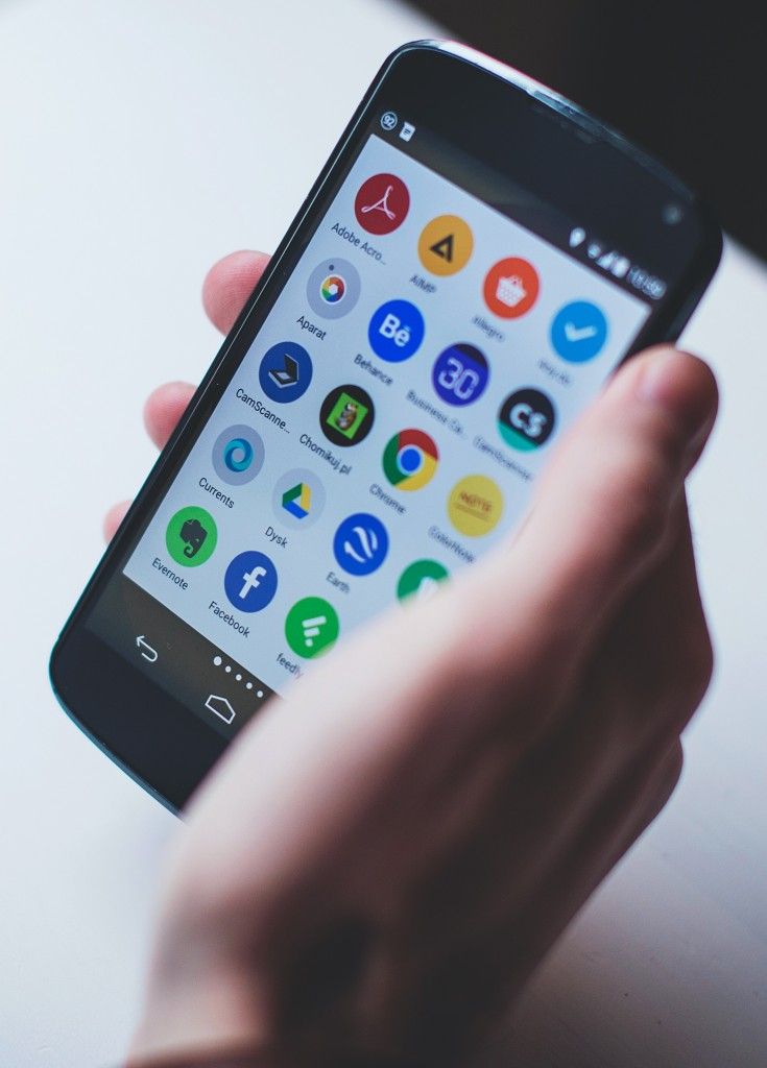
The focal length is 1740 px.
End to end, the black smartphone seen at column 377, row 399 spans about 134 mm.
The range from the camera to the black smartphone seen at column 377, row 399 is 293 mm.
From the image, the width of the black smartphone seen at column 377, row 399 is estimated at 58 mm.
